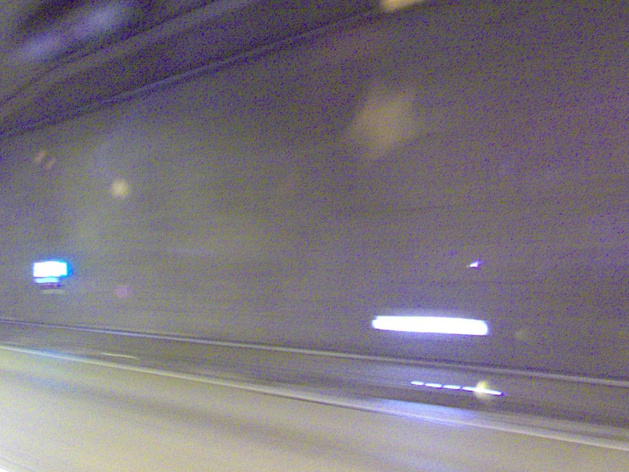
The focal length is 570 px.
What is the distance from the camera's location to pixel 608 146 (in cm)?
655

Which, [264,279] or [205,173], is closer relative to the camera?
[264,279]

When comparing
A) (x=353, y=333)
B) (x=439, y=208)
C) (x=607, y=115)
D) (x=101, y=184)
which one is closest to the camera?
(x=607, y=115)

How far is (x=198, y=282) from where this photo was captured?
995 cm

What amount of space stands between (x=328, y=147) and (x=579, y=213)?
3387 mm

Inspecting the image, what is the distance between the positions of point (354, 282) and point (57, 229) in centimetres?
774

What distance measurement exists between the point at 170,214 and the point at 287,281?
2883mm

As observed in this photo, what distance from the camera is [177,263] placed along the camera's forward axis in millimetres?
10295

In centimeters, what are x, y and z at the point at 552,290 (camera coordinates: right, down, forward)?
(268, 61, 684)

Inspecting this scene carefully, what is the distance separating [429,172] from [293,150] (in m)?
2.18

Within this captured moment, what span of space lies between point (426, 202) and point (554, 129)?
1657mm

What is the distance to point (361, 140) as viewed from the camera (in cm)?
817

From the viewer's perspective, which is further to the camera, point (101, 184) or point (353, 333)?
point (101, 184)

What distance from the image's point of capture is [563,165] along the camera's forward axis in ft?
22.3

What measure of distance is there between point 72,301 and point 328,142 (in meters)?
7.25

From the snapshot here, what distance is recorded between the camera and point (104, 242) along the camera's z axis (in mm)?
11460

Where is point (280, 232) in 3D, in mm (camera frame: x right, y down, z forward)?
(-541, -57, 8923)

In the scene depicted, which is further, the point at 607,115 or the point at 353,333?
the point at 353,333

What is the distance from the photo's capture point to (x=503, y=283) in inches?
280

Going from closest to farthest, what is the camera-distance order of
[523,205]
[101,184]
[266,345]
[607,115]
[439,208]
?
[607,115], [523,205], [439,208], [266,345], [101,184]

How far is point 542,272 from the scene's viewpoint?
692 centimetres

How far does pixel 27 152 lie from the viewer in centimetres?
1311

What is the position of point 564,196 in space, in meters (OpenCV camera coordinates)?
(2.78, -0.42, 6.79)
